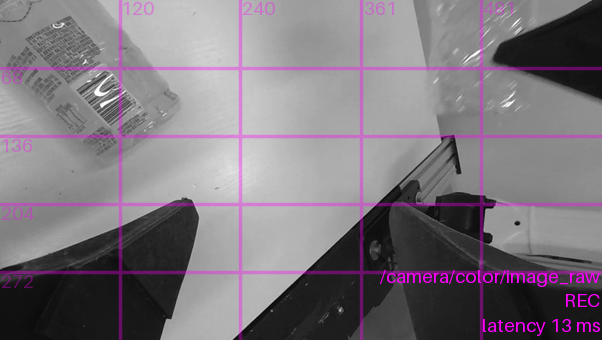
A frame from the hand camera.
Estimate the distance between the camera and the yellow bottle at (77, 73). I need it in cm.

Approx. 18.8 centimetres

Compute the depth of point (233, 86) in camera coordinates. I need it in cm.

Approx. 34.0 centimetres

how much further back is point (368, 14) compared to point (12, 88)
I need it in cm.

Approx. 30.5 centimetres

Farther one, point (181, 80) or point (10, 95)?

Point (181, 80)

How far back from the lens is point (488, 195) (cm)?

Approx. 76.7 centimetres

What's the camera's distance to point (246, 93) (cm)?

Approx. 35.2 centimetres

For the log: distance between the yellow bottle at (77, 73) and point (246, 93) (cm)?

Approx. 17.9 centimetres

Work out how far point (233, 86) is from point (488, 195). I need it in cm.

Approx. 67.1 centimetres

